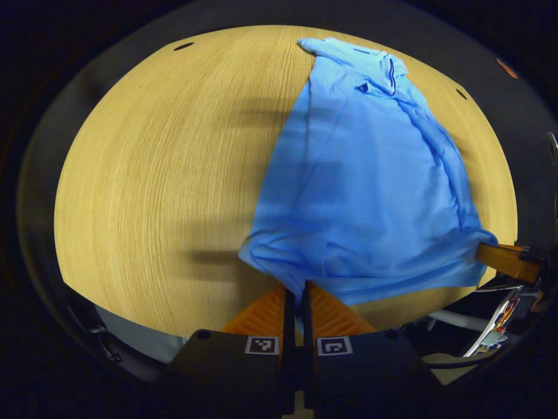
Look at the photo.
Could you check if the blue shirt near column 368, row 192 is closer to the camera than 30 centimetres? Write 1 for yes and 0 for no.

1

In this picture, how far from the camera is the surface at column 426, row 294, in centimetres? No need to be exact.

17 centimetres

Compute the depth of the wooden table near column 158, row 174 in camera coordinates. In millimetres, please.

168 millimetres

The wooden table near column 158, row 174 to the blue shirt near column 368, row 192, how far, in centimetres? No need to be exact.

22 centimetres

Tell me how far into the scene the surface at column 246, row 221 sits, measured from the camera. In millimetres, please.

167 millimetres

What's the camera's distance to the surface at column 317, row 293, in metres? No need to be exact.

0.12 metres

